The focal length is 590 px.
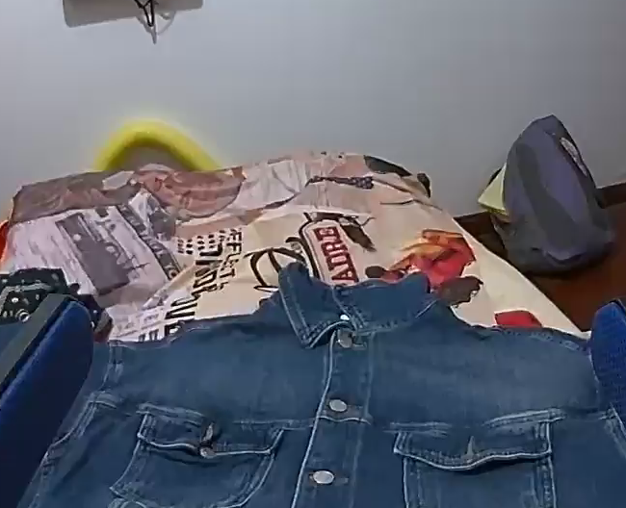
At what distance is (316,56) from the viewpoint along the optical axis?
1.559 metres

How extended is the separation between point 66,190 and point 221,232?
10.69 inches

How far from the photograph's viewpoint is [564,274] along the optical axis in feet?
5.139

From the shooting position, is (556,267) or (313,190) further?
(556,267)

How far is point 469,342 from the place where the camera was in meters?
0.586

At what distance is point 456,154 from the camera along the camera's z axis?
1.738m

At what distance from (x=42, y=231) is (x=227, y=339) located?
394 millimetres

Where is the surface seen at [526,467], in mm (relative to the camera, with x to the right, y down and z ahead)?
(162, 174, 429)

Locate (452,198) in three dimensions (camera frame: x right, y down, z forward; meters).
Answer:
(0.429, -0.165, 1.803)

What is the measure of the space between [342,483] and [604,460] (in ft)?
0.667

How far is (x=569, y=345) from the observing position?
21.42 inches

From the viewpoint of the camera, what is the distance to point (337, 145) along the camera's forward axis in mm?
1683

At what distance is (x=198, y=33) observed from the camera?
1.495m

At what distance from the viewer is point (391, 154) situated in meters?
1.715

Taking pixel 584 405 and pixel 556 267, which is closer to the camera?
pixel 584 405

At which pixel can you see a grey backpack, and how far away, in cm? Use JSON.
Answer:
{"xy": [553, 197], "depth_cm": 157.6}

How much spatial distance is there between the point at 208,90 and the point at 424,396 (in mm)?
1250

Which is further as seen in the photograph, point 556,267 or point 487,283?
point 556,267
